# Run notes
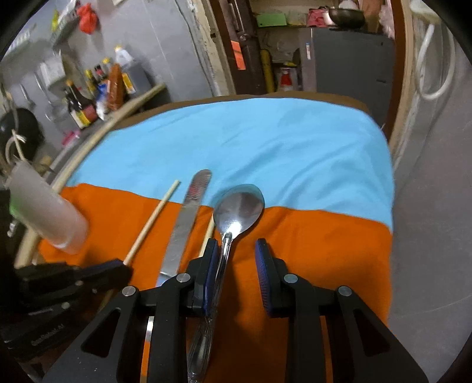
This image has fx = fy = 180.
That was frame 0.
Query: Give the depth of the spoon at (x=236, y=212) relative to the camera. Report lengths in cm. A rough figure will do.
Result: 14 centimeters
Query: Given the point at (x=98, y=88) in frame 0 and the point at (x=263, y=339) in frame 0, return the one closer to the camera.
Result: The point at (x=263, y=339) in frame 0
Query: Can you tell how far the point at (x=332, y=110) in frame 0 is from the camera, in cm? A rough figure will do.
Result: 17 centimeters
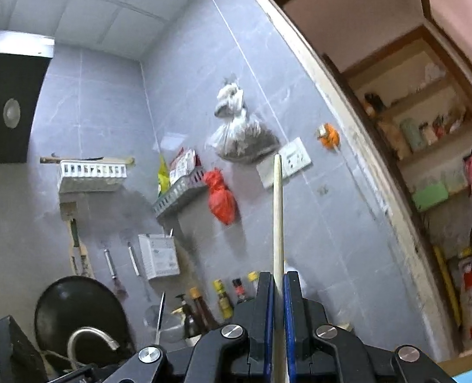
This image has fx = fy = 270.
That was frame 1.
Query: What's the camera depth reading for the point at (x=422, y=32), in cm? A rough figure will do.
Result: 137 centimeters
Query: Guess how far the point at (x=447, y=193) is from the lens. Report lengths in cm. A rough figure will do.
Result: 131 centimeters
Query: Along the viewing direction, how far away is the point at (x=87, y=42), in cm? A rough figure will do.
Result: 111 centimeters
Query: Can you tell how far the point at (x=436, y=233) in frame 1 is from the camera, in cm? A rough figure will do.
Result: 140 centimeters
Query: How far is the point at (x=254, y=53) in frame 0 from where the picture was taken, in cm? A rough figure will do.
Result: 102 centimeters
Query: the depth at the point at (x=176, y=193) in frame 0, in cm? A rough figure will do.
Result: 17 centimeters
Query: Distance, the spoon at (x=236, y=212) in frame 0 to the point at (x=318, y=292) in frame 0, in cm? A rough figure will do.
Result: 8 centimeters
